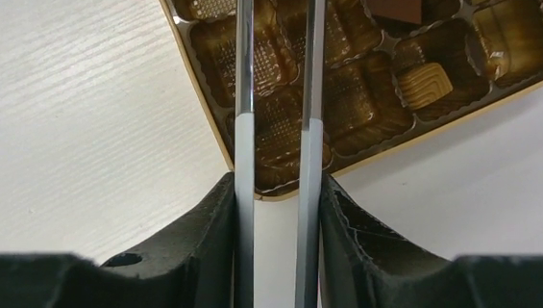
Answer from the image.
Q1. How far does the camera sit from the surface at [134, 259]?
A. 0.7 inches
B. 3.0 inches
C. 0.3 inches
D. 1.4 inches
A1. B

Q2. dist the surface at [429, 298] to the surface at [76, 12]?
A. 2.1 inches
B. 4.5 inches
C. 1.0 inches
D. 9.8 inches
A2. D

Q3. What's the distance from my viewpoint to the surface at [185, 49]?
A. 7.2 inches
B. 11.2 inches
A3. A

